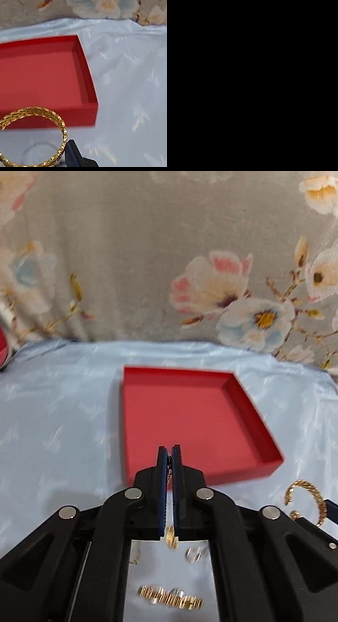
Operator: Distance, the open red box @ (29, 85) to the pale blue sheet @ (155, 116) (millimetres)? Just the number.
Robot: 256
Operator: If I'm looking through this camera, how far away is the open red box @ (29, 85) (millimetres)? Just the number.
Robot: 345
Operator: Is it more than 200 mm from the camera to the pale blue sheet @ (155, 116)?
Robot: yes
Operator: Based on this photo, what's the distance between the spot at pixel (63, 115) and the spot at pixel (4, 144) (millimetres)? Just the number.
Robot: 104
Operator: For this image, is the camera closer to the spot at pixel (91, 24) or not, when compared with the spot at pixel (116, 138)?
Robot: no
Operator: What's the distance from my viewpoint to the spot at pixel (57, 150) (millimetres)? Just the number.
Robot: 236
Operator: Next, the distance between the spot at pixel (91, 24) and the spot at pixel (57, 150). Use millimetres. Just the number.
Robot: 390
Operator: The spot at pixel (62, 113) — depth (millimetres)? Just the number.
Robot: 244
